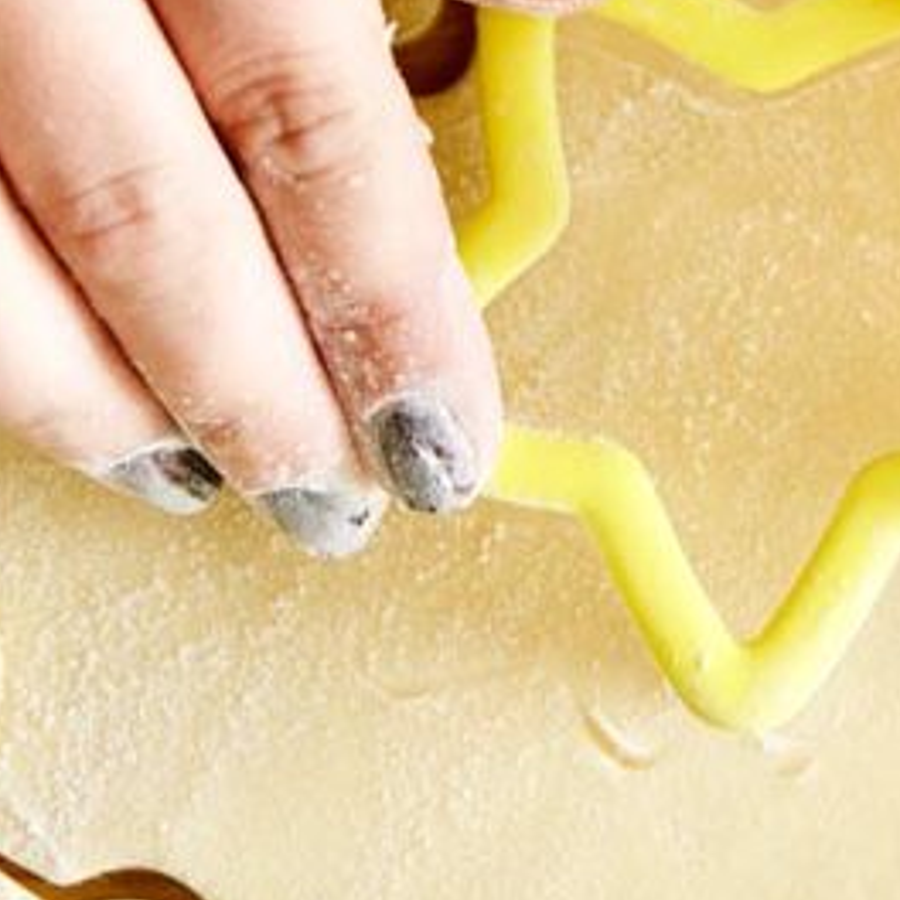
distance from camera to the yellow cookie cutter seen at [618, 472] - 0.42 m
distance from camera to the spot at [516, 124] - 0.43 m
distance from camera to the spot at [574, 172] - 0.45 m
